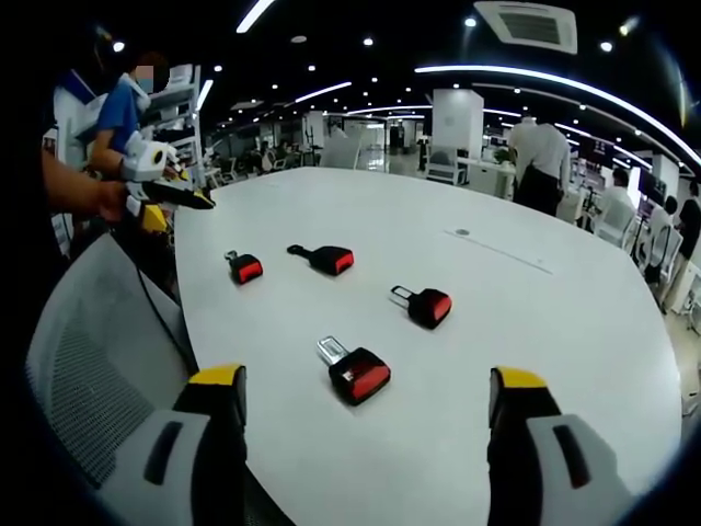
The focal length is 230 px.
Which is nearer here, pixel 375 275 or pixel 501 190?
pixel 375 275

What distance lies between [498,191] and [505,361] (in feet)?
10.958

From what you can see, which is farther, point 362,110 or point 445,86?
point 362,110

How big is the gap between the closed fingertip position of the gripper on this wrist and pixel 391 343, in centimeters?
15.1

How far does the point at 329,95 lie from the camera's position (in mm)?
5434

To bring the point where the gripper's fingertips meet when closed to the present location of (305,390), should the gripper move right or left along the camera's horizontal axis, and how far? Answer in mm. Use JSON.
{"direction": "left", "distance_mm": 62}

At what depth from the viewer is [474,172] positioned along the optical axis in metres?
2.794

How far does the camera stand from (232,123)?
5103 mm

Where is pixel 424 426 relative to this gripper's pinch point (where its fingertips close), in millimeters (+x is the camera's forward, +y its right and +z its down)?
(51, 58, 89)

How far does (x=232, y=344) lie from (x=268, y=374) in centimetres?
7.5

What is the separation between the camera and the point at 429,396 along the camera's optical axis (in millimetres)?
205

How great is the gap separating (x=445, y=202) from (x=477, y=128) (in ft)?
17.319

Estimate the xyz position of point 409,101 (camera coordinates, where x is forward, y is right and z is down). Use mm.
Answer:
(5193, 1396, -4716)

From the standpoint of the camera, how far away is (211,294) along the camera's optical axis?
0.352 m

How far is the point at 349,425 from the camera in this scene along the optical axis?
0.182m

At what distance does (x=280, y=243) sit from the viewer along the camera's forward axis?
514 mm

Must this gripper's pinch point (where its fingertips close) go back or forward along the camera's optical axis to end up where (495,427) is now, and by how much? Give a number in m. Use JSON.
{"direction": "back", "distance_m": 0.060}

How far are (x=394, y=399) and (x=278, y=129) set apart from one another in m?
7.511

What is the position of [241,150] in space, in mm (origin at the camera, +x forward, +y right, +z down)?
(5547, -3492, -3470)

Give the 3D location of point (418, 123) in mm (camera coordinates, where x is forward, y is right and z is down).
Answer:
(5399, 1654, -4047)

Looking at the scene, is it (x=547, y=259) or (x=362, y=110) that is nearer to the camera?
(x=547, y=259)

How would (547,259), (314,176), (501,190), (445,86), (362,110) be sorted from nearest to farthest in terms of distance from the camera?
1. (547,259)
2. (314,176)
3. (501,190)
4. (445,86)
5. (362,110)

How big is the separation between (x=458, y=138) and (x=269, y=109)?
5.450 meters

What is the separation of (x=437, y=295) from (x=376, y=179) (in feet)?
3.448

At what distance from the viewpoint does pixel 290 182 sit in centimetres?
123.4

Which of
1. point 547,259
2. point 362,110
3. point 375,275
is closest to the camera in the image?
point 375,275

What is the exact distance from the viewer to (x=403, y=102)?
17.369ft
